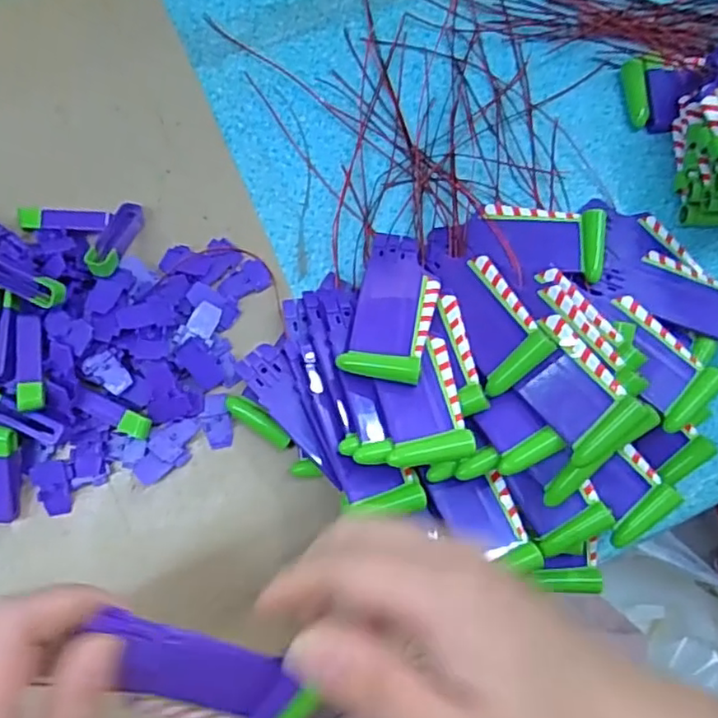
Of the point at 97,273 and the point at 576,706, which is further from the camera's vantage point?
the point at 97,273

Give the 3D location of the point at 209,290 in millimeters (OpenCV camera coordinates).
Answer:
(-76, -35, 319)

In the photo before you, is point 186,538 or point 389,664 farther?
point 186,538

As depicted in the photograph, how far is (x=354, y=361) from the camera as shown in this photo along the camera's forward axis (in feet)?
0.94

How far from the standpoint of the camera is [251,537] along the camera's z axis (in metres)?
0.31

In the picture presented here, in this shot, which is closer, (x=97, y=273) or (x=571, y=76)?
(x=97, y=273)

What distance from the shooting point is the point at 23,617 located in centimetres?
18.6

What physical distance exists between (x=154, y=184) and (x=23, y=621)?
8.78 inches

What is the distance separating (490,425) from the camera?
28.9 cm

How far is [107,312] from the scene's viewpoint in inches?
11.64

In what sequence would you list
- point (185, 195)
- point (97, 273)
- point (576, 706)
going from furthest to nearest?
point (185, 195), point (97, 273), point (576, 706)

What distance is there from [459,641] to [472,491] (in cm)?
12.1

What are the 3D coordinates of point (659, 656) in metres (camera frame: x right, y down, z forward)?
(0.329, 0.326, 0.684)

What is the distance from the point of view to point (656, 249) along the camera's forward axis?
1.091ft

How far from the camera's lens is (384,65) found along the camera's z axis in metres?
0.35

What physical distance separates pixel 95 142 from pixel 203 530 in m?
0.21

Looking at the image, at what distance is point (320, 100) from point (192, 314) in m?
0.14

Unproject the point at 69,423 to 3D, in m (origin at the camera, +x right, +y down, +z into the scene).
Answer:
(-0.138, 0.031, 0.297)

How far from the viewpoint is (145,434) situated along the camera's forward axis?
306 millimetres

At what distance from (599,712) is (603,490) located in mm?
131

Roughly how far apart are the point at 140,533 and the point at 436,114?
0.888ft

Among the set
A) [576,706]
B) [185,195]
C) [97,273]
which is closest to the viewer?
[576,706]

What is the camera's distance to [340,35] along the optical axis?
349 millimetres
